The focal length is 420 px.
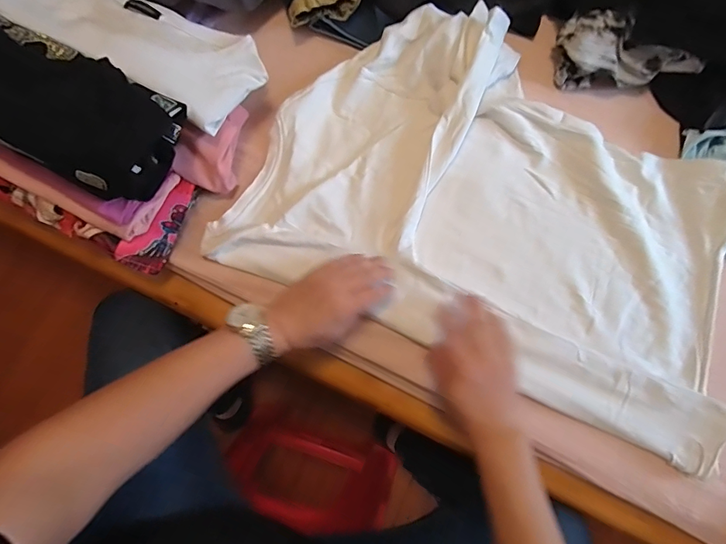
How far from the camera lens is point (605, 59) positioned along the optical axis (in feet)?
1.79

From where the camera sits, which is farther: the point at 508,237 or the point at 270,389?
the point at 270,389

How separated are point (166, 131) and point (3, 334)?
1.00m

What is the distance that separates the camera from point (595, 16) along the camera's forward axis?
53.8 cm

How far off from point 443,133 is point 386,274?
0.703 feet

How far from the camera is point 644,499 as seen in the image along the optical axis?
1.731 ft

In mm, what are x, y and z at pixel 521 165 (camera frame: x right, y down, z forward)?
(233, -155, 582)

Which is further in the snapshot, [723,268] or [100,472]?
[723,268]

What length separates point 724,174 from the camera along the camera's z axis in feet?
1.78

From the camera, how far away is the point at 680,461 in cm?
50.3

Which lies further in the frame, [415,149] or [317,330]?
[415,149]

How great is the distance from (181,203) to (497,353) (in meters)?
0.46

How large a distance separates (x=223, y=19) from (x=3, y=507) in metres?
0.67

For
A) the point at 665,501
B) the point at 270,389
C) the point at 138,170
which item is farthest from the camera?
the point at 270,389

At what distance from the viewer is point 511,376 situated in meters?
0.48

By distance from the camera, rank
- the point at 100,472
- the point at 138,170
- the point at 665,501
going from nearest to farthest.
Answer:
1. the point at 100,472
2. the point at 138,170
3. the point at 665,501

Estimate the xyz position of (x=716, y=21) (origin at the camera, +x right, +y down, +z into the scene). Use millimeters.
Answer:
(454, -321, 481)

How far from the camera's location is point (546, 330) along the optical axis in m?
0.54

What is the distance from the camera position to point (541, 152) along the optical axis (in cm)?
57.6

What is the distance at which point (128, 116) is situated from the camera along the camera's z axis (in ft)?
1.55

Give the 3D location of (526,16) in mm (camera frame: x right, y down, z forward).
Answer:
(248, -386, 588)

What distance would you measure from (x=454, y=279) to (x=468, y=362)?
12.9 centimetres

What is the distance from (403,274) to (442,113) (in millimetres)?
239
